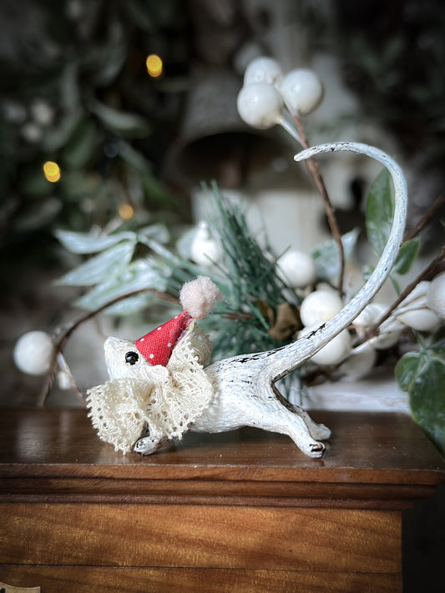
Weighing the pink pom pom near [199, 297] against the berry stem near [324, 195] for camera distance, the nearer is the pink pom pom.
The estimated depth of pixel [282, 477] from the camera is twenty-four centimetres.
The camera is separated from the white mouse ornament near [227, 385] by twenty-six centimetres.
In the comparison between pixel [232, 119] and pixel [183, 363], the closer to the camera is pixel [183, 363].
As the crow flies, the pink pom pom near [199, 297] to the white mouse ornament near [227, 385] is three centimetres.
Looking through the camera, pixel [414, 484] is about twenty-four centimetres away.
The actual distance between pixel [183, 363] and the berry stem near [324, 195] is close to nine centimetres.
